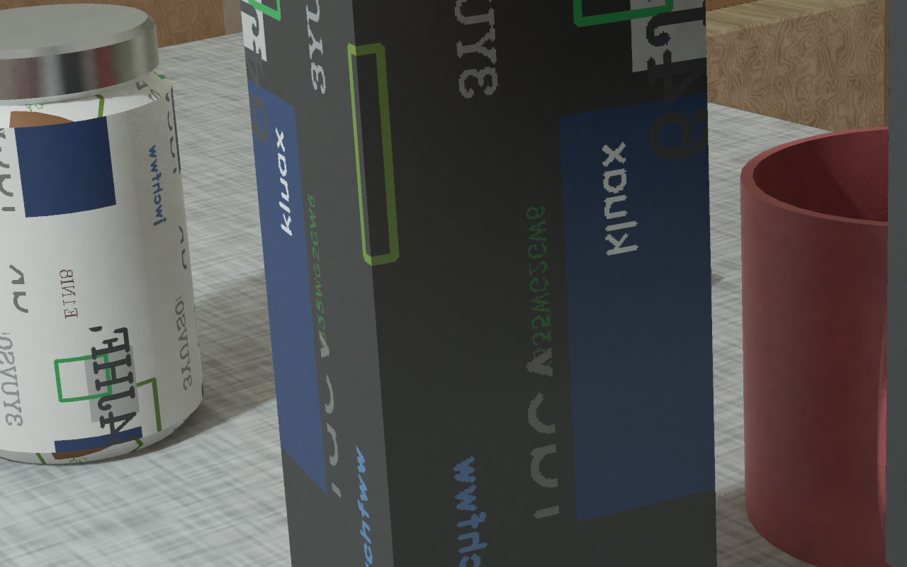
For this image, determine the depth of point <448, 129>. Give it in inches.
=> 15.4 in.
From the camera's point of view, which is nearer: point <245, 411> or point <360, 404>?
=> Point <360, 404>.
Tell me if point <889, 221> is farther away than point <682, 173>. Reply YES or NO.
=> NO.
Could you estimate how far point <830, 149> is from the camera, in inches?
=> 21.6 in.
